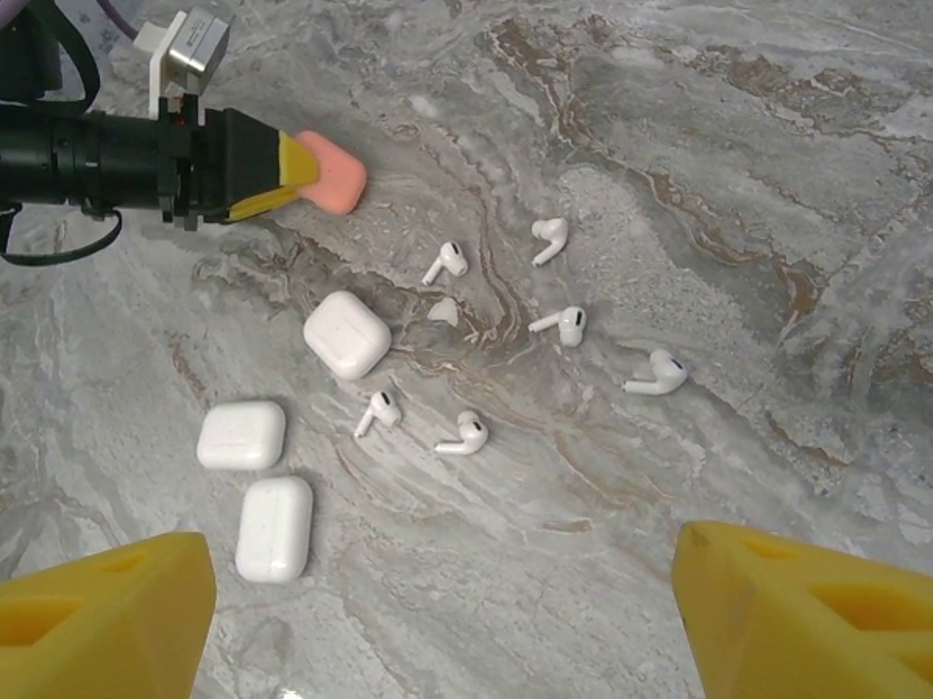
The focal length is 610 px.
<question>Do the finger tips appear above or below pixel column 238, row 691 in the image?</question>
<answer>The finger tips appear above pixel column 238, row 691 in the image.</answer>
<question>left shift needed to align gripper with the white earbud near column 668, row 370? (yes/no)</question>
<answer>No.</answer>
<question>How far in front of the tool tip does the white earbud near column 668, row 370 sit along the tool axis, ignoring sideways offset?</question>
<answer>Around 203 millimetres to go.</answer>
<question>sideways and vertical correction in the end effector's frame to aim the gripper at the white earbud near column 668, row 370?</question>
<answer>It's 119 millimetres to the right and 82 millimetres down in the gripper's frame.</answer>
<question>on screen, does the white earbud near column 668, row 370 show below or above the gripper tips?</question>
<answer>In the shot, the white earbud near column 668, row 370 is above the gripper tips.</answer>
